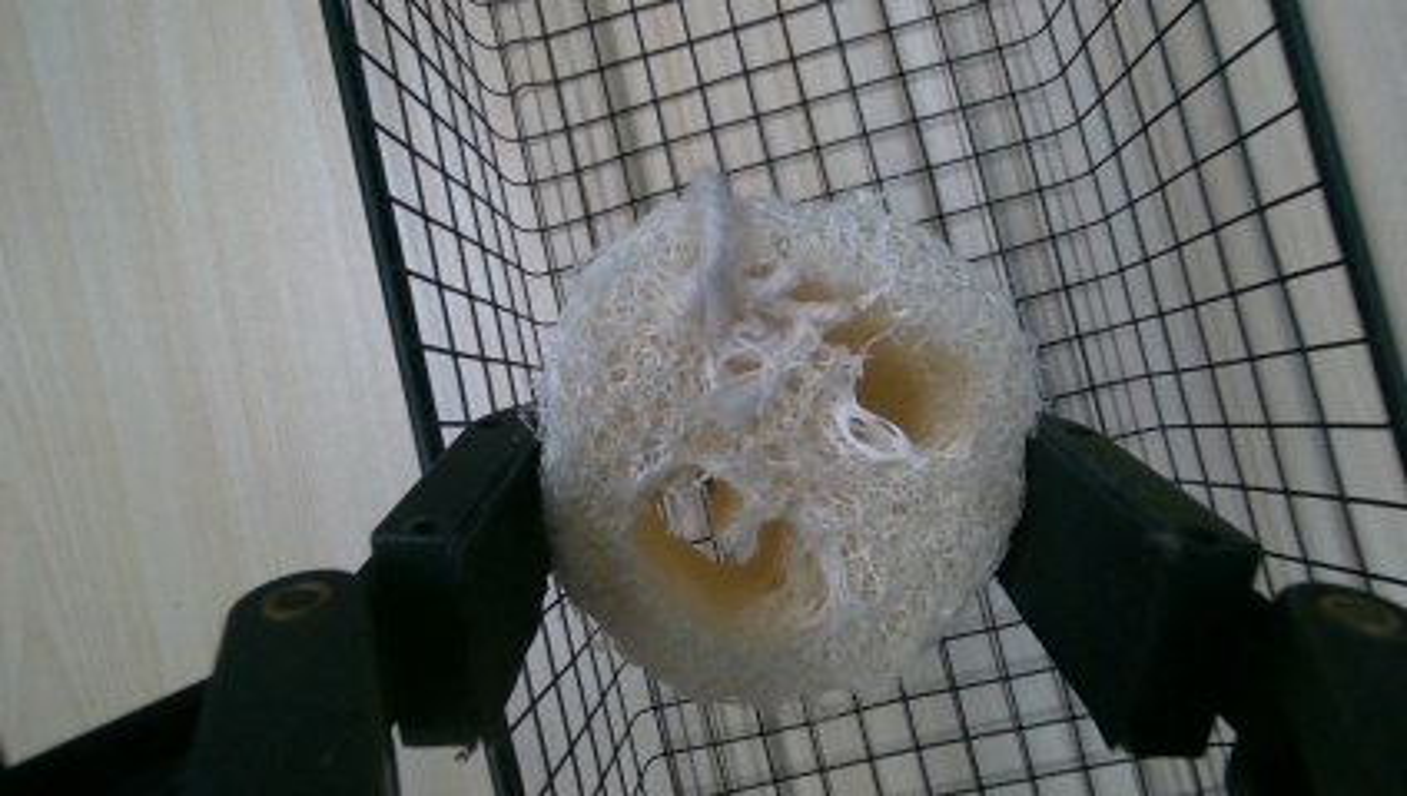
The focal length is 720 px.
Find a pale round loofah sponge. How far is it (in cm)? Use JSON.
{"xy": [788, 399], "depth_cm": 7.1}
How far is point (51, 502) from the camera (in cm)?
21.0
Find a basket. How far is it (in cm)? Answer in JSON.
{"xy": [1093, 134], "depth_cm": 18.2}
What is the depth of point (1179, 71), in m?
0.18
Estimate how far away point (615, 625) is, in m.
0.08
